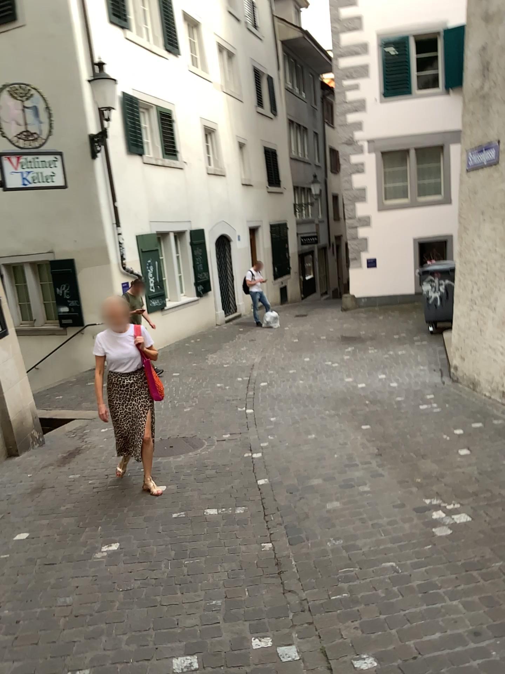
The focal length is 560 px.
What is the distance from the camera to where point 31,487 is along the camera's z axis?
4859 millimetres

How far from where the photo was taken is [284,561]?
3189mm

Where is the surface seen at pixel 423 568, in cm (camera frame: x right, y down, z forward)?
(88, 121, 290)

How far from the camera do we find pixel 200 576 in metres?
3.08

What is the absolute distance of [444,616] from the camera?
2.49 meters

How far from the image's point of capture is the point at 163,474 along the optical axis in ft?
16.0

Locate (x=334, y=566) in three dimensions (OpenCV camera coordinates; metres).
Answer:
(0.44, 1.26, 3.06)

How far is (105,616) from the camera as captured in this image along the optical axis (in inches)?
109

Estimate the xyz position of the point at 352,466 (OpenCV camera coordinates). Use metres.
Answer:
(0.81, 1.07, 4.61)

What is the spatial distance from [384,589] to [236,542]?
1.04m

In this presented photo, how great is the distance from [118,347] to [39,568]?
173 centimetres

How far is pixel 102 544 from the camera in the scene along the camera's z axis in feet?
11.7

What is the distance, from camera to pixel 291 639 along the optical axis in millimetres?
2469

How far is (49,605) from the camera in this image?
290cm
